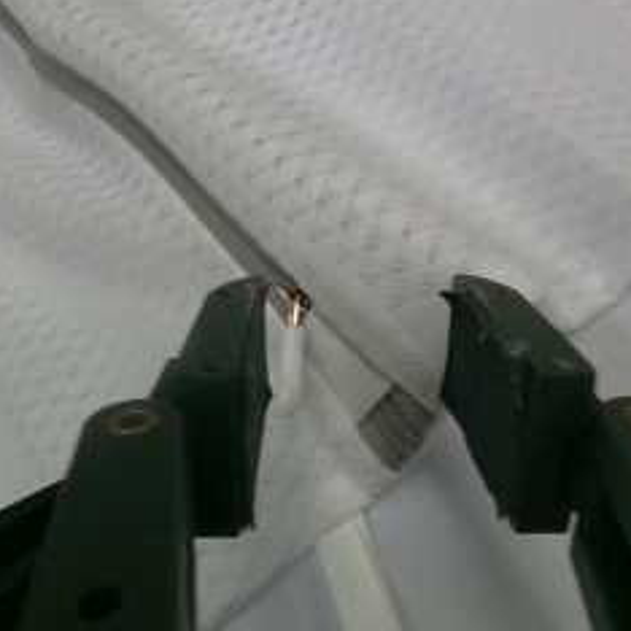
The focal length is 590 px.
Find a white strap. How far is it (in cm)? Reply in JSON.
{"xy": [357, 578], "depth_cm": 12.4}
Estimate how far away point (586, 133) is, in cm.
15.2
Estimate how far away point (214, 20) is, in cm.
19.3
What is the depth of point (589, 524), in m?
0.07
